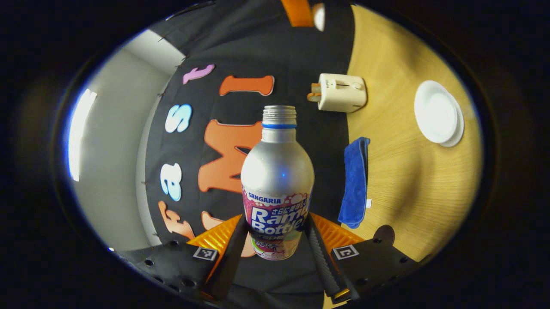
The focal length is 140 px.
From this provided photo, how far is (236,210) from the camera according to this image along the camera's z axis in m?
0.530

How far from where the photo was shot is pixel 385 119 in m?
0.264

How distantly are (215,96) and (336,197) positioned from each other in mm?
801

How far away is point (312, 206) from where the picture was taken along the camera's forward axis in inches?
19.82

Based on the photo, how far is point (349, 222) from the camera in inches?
13.73

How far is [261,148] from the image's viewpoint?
98 millimetres

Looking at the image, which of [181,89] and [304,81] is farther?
[181,89]

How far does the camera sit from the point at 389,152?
0.828ft

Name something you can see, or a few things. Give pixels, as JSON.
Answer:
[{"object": "open teacup", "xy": [435, 113]}, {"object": "water bottle", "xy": [277, 180]}]

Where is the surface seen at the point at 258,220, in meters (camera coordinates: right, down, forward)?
(-0.013, 0.060, 0.103)

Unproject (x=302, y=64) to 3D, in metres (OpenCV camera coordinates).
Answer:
(0.122, -0.465, 0.467)

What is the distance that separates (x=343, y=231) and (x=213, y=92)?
805mm

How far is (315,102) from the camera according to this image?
531mm

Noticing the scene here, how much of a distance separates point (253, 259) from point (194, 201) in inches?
17.17

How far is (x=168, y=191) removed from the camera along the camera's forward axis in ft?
1.965

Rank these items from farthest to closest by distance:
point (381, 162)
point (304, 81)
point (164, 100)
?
point (164, 100)
point (304, 81)
point (381, 162)

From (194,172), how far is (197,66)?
2.562ft

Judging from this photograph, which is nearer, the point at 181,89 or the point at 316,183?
the point at 316,183
